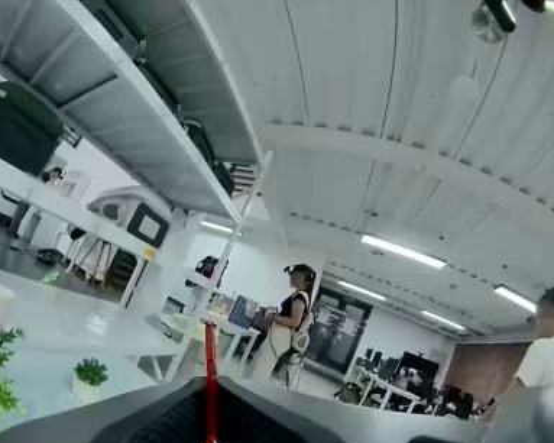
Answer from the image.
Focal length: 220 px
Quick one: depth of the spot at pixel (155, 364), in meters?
0.97 m.
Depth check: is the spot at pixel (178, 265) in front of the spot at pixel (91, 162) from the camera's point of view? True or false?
True.
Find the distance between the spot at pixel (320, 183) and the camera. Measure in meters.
3.26 m.
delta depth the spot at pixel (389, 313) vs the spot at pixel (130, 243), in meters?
5.01 m.
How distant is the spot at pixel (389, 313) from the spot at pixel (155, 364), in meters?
6.19 m.
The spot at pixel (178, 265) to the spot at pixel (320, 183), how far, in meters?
2.72 m.
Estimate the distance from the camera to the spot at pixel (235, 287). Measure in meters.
4.82 m.
